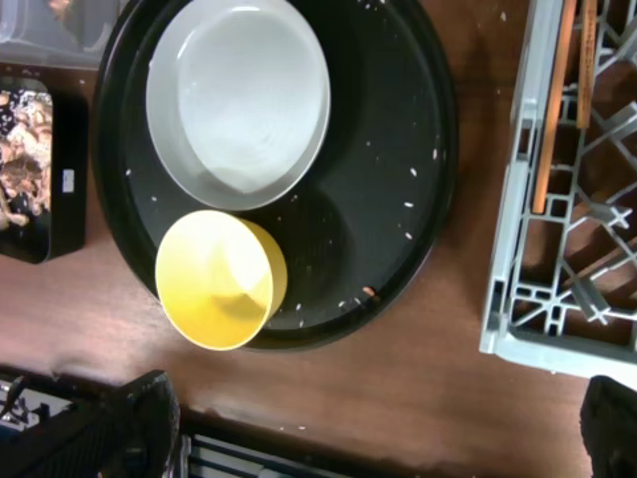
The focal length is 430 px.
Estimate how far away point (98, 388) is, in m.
0.50
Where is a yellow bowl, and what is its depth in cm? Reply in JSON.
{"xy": [219, 256], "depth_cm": 41.2}
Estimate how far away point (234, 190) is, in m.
0.40
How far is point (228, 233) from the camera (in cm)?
39.6
